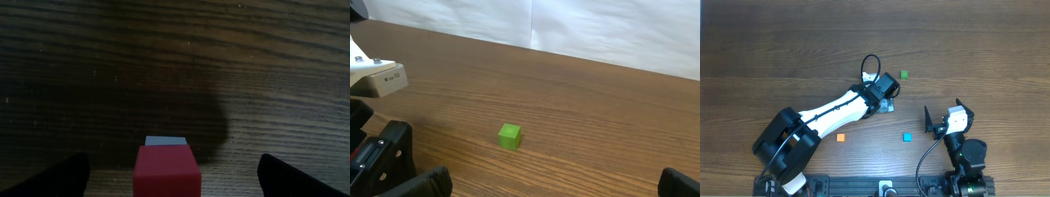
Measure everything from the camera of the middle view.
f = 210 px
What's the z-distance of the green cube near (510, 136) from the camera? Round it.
12 inches
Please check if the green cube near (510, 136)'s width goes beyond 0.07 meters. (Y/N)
N
